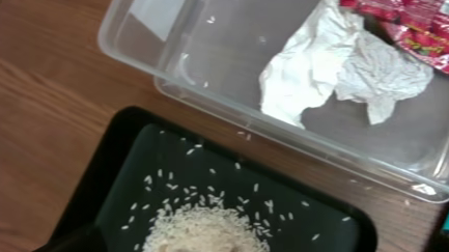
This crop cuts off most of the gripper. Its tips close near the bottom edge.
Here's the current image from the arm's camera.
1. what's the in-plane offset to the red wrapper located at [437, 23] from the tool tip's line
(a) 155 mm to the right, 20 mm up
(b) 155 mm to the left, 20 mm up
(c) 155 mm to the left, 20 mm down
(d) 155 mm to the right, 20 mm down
(a) 155 mm to the right, 20 mm up
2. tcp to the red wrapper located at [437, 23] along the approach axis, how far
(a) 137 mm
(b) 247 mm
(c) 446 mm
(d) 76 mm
(b) 247 mm
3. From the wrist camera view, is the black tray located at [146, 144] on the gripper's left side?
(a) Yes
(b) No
(a) Yes
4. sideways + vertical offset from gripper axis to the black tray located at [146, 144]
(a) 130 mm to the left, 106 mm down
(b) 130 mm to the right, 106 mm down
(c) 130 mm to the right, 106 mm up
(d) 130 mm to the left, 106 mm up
(a) 130 mm to the left, 106 mm down
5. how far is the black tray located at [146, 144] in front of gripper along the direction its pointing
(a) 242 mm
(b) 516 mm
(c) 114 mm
(a) 242 mm
